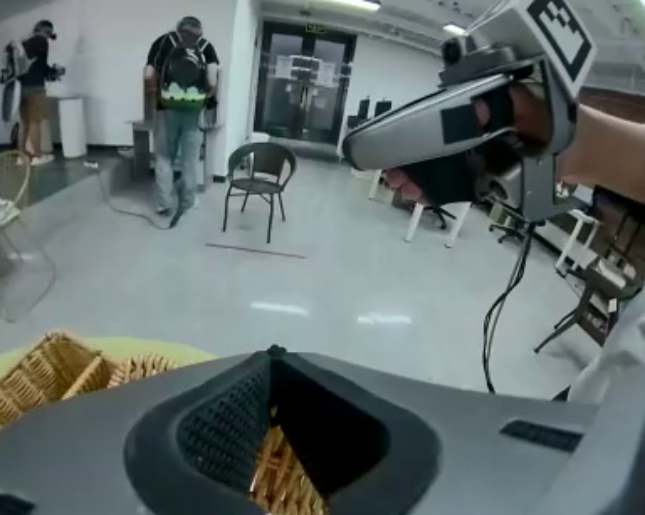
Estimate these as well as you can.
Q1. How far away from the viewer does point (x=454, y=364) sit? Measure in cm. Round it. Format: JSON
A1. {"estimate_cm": 134}

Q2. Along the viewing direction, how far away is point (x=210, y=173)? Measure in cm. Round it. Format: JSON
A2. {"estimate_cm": 268}

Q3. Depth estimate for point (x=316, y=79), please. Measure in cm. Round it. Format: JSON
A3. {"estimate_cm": 437}

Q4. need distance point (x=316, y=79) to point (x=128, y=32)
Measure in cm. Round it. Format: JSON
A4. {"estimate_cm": 360}

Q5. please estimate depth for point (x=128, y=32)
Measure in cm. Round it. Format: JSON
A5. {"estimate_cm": 158}

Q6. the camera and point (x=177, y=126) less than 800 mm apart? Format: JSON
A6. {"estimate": false}

